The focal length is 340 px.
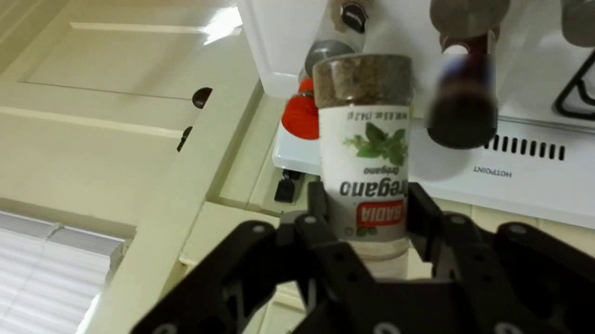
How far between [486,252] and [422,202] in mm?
45

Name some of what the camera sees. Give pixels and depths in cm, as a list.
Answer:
- white-labelled oregano bottle [365, 152]: 14.1 cm

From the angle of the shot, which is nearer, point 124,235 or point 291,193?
point 291,193

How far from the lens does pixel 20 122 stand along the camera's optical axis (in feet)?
3.208

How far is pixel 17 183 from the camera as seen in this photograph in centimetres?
85.5

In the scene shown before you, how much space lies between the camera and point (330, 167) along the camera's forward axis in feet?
0.495

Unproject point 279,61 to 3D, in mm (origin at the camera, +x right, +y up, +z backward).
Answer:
(-25, 136, -433)

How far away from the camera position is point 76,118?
93.2 centimetres

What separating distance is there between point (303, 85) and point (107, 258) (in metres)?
0.537

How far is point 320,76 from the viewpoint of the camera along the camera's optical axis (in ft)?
0.487

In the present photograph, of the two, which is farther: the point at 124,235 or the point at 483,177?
the point at 124,235

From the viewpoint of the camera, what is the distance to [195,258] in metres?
0.506

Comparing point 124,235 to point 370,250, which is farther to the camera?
point 124,235

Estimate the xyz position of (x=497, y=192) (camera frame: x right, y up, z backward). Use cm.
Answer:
(25.7, -3.2, -44.3)

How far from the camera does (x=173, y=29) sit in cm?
105.6

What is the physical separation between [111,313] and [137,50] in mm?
824

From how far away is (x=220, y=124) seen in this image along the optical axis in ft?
2.114

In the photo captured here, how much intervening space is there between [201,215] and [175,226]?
0.155 ft
